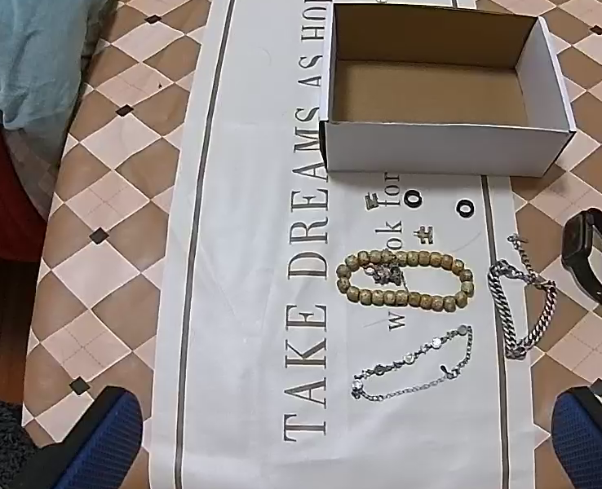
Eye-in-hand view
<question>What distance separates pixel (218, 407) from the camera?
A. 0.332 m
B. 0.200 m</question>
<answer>A.</answer>
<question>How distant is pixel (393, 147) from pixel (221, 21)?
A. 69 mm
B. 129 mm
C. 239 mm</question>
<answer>C.</answer>
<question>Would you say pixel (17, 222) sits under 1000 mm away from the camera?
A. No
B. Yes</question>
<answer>B.</answer>
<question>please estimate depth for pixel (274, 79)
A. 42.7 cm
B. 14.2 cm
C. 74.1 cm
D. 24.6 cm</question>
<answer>A.</answer>
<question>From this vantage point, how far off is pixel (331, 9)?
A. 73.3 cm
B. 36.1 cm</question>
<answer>B.</answer>
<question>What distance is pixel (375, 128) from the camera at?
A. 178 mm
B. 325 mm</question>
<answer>B.</answer>
